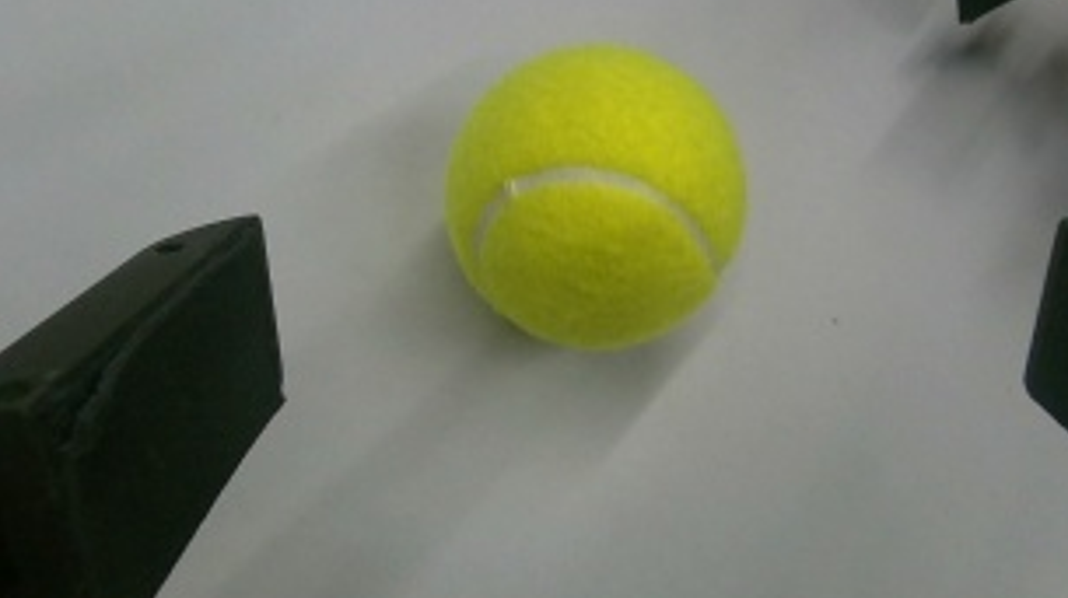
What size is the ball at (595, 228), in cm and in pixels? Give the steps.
True size ≈ 6.1 cm
Opposite edges: (595, 47), (595, 347)
Size in pixels = 347 - 47 = 300 px
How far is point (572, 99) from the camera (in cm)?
14.5
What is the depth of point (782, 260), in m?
0.227
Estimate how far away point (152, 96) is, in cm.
18.5
